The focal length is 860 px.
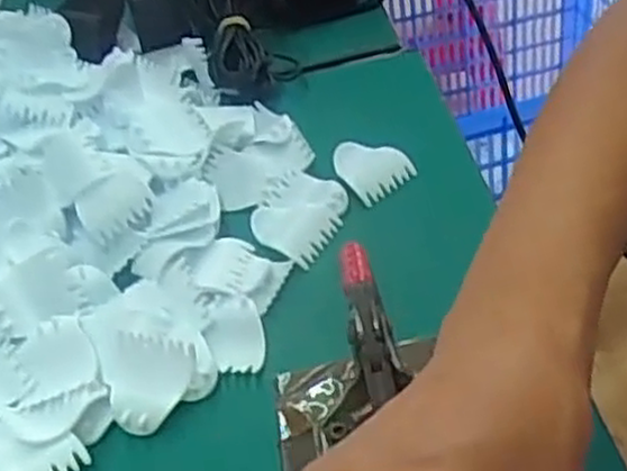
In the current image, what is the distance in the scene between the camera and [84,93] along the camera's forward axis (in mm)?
534

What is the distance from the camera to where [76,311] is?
0.445 meters

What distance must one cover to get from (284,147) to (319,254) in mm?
88

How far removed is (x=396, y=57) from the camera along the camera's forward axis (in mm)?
592

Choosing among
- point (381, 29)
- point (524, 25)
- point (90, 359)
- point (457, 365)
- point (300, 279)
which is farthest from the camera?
point (524, 25)

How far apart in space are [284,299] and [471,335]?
0.198 m

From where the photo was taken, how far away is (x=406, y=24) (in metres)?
1.470

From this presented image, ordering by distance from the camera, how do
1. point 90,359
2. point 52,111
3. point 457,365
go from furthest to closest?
1. point 52,111
2. point 90,359
3. point 457,365

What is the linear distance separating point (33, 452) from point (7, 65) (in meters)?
0.263

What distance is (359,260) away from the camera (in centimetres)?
42.5

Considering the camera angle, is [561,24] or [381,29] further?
[561,24]

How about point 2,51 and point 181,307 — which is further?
point 2,51

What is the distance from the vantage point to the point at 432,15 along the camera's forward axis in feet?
4.857

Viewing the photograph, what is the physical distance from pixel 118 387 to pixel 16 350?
61 millimetres

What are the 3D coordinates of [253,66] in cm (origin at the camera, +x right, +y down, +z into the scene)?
(-3.8, -10.8, 55.8)

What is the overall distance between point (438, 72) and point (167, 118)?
1.115 metres

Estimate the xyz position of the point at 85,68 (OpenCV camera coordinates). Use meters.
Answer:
(-0.141, -0.104, 0.551)

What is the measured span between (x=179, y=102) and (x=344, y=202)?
12.7 centimetres

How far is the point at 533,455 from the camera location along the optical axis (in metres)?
0.226

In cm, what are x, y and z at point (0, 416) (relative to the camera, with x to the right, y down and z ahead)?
(-14.3, 8.3, 41.1)

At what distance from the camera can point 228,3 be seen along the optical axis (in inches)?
24.12

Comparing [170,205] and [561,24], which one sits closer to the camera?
[170,205]

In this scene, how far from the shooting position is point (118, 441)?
0.406 metres
